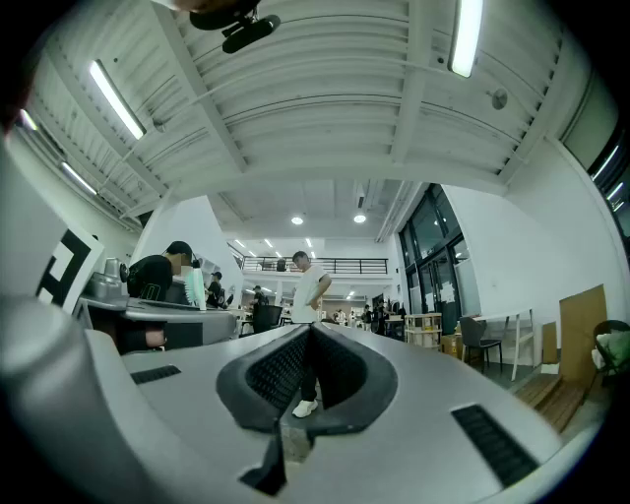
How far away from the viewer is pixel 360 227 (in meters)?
6.741

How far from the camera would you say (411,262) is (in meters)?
4.903

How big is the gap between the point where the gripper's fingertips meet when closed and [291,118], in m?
1.716

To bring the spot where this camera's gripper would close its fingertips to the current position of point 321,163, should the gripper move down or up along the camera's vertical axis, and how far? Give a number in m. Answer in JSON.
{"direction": "up", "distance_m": 0.960}

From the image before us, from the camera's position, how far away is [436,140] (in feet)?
3.689

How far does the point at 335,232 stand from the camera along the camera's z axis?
667.3cm

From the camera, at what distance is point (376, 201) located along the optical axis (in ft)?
17.322

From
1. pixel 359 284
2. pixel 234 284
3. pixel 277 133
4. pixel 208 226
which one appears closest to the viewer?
pixel 277 133

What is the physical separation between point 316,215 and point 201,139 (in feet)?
18.361

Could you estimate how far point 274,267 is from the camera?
6683 mm

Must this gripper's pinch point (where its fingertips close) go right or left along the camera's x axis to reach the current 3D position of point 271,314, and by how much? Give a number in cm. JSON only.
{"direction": "left", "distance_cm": 75.3}

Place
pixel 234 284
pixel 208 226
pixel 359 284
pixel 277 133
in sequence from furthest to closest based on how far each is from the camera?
pixel 359 284
pixel 234 284
pixel 208 226
pixel 277 133

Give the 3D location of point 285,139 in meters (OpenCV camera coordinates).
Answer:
(-0.315, -1.182, 1.372)

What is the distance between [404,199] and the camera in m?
4.451

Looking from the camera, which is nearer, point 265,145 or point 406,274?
point 265,145

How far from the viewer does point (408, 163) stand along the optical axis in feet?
4.366

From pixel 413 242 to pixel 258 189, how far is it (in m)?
6.286

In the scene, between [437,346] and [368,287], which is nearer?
[437,346]

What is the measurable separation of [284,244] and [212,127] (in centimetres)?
607.1

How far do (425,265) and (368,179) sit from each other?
3319 mm

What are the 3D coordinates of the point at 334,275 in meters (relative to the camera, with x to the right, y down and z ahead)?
(0.828, 1.148, 6.385)

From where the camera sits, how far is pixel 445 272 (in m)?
3.133

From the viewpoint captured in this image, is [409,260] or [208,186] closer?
[208,186]

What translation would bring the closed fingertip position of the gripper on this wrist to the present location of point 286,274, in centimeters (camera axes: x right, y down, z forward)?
(-122.5, 104.8, 623.0)

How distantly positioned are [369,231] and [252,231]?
566.8 cm

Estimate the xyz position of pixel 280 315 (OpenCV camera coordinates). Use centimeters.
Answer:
(-59.9, 113.6, 236.8)

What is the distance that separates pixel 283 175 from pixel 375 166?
3.331ft
